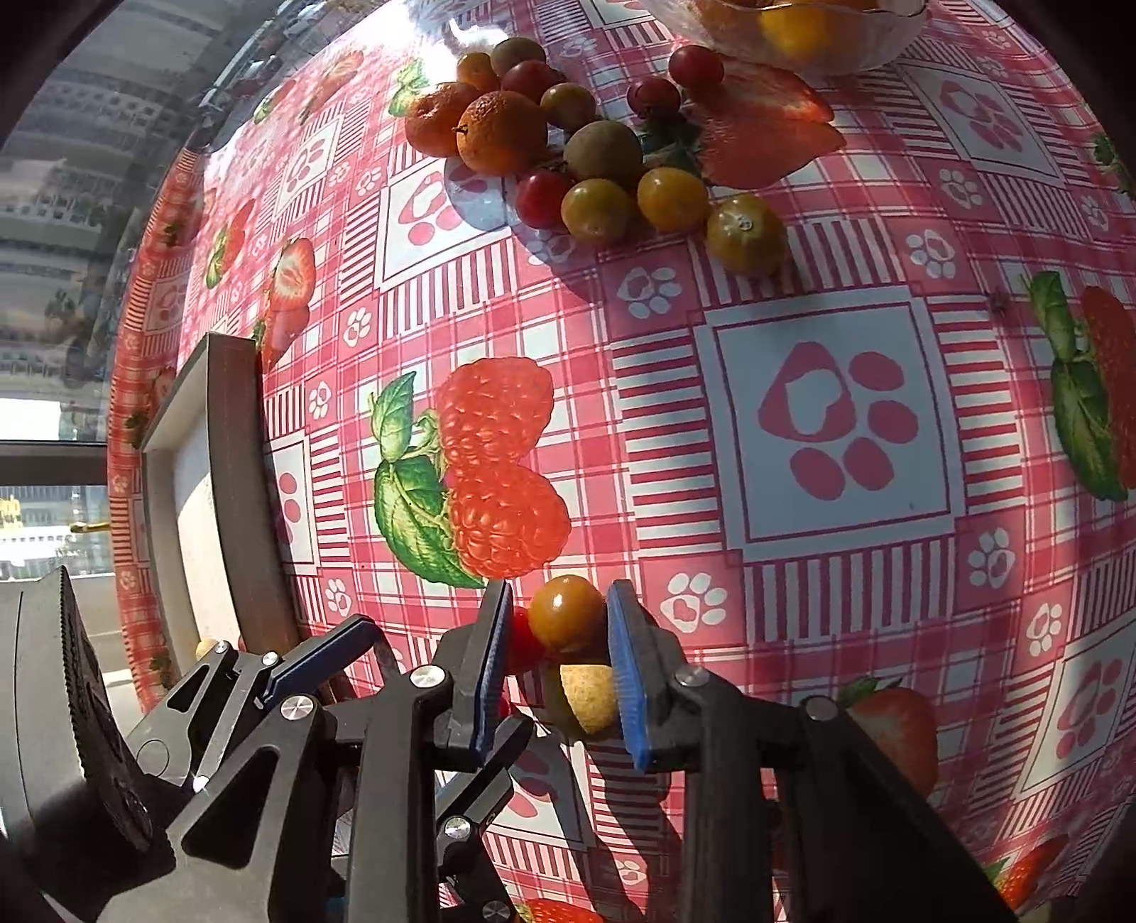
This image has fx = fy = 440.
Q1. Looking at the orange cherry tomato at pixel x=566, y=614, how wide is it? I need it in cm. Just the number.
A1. 2.2

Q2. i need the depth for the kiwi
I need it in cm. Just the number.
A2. 10.4

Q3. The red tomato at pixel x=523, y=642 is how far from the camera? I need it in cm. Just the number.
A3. 12.3

